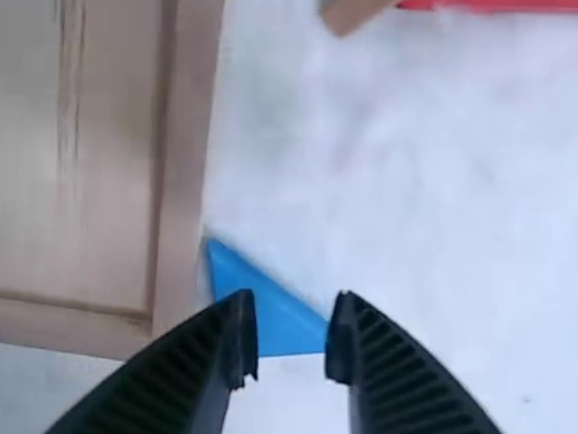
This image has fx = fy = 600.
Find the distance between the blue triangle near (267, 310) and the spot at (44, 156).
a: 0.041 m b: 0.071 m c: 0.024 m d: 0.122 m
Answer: b: 0.071 m
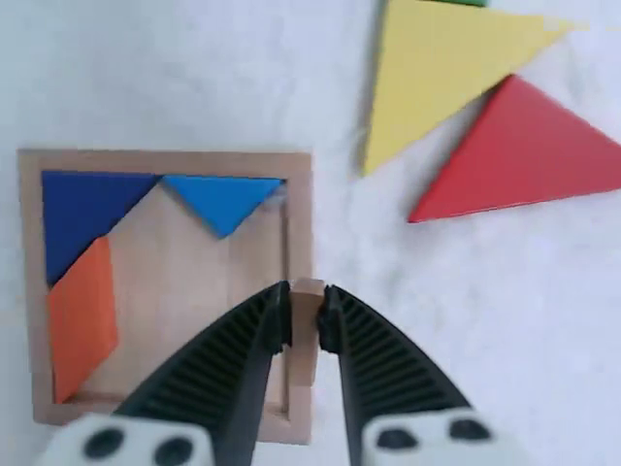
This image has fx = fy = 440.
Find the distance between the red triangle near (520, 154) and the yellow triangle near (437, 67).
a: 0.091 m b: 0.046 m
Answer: b: 0.046 m
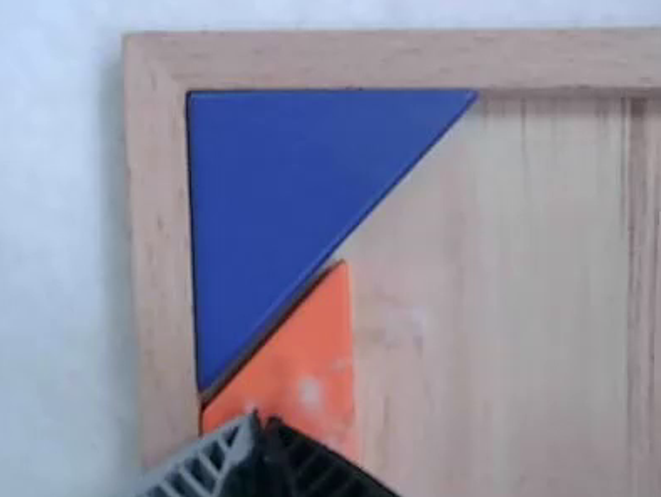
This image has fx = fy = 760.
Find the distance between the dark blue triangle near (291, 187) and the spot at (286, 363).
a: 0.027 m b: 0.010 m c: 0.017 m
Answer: a: 0.027 m
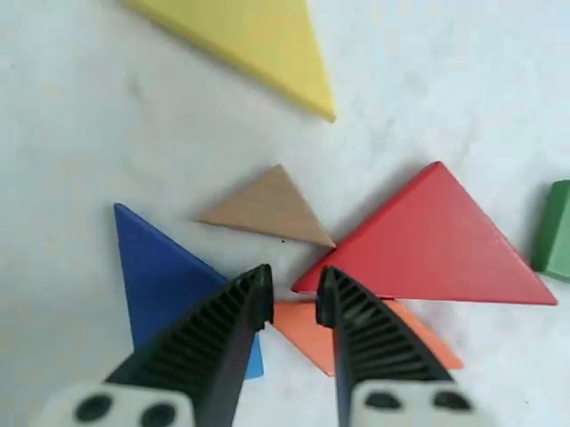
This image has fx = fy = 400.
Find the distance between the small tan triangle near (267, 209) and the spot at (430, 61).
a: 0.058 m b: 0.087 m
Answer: b: 0.087 m
